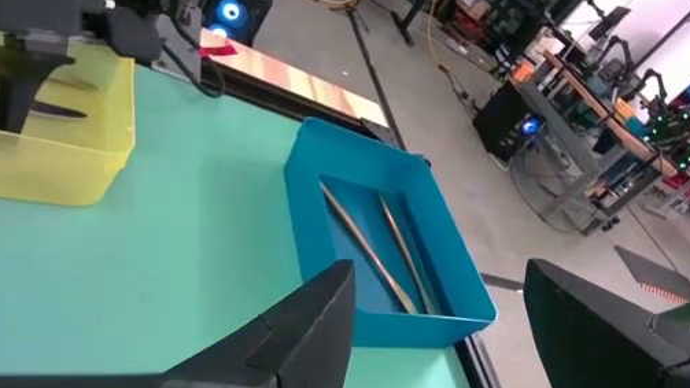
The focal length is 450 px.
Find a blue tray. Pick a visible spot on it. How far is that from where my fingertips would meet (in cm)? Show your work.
Where the fingertips would meet: pixel (450, 286), depth ~ 10.9 cm
Blue tray: pixel (364, 169), depth ~ 57.5 cm
Ahead = object depth - fingertip depth = 57.5 - 10.9 = 46.6 cm
Right of the fingertips ~ -6.5 cm
Down from the fingertips ~ -7.2 cm
Distance = sqrt(ahead**2 + right**2 + down**2) = sqrt(46.6**2 + (-6.5)**2 + (-7.2)**2) = 47.6 cm
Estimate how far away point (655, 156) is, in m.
2.949
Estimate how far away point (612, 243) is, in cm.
384.7
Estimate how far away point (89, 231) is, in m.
0.326
